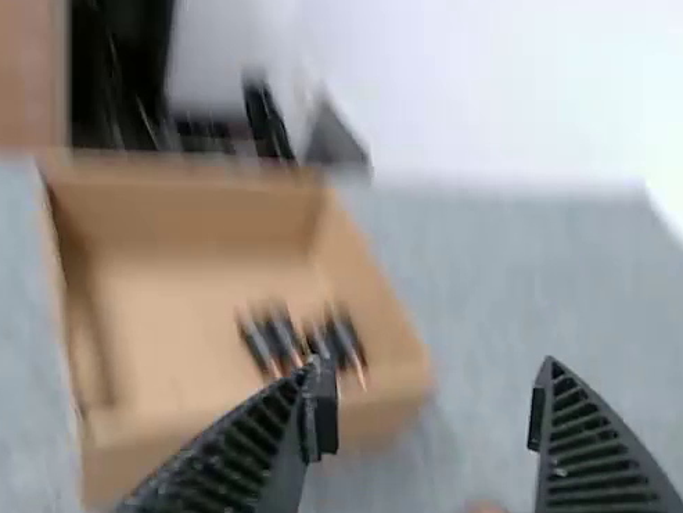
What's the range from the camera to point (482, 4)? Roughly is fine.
around 90 cm
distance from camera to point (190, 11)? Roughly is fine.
around 149 cm
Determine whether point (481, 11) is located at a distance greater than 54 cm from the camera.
yep
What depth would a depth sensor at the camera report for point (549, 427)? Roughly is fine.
around 11 cm
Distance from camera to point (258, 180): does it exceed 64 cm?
nope
